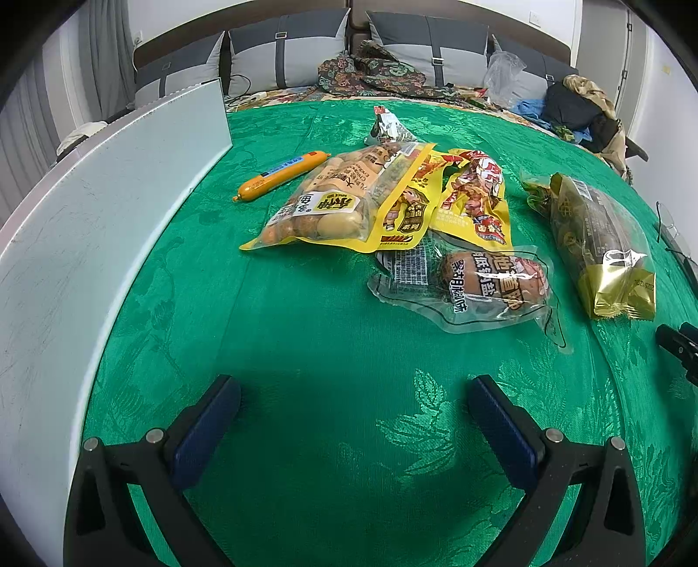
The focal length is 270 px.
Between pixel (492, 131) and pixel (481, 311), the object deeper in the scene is pixel (492, 131).
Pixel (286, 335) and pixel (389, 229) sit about 8cm from each other.
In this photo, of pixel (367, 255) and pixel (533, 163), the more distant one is pixel (533, 163).
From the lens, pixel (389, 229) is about 15cm away.
